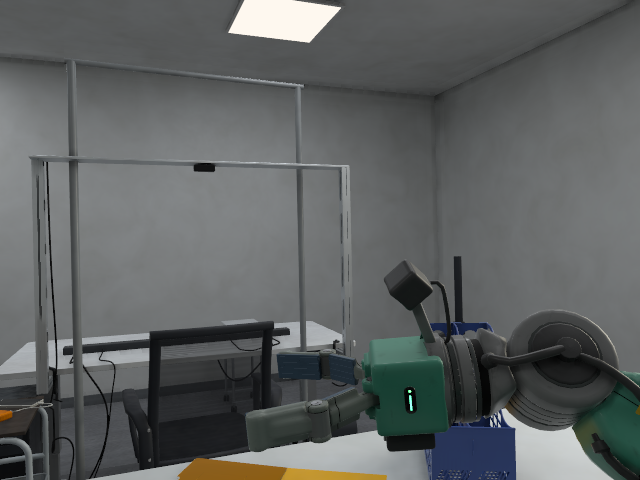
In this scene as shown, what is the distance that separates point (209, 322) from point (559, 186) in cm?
298.2

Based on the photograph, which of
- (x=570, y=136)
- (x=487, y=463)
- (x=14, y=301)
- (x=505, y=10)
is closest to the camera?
(x=487, y=463)

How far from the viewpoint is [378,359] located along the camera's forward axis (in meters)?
0.372

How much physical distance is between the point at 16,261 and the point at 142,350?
6.784 feet

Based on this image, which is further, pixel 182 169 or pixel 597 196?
pixel 182 169

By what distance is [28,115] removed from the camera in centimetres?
396.3

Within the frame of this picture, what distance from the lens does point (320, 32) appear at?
3538mm

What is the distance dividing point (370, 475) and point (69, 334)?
3597 millimetres

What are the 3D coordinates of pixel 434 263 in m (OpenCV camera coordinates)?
(1.159, 0.238, 5.242)

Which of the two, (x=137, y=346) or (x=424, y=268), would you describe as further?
(x=424, y=268)

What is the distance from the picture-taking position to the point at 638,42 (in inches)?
125.35

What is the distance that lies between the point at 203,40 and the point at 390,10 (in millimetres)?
1339

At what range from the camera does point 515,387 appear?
0.360 m

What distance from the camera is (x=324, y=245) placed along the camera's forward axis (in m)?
4.819

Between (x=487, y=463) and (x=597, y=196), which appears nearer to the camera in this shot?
(x=487, y=463)

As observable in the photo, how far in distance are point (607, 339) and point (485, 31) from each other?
3.747m

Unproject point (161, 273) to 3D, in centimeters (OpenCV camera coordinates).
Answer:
(-131.6, 27.8, 430.0)

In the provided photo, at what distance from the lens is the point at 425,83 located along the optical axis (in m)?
4.829

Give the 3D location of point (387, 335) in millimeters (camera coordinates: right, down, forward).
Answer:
(657, 930, 5045)

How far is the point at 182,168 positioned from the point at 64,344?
2.036 meters

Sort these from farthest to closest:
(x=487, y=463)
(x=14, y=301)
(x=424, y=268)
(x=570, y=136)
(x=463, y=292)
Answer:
(x=424, y=268), (x=463, y=292), (x=14, y=301), (x=570, y=136), (x=487, y=463)

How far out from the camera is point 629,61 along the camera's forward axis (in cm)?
324.3

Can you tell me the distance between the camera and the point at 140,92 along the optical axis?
13.956 ft
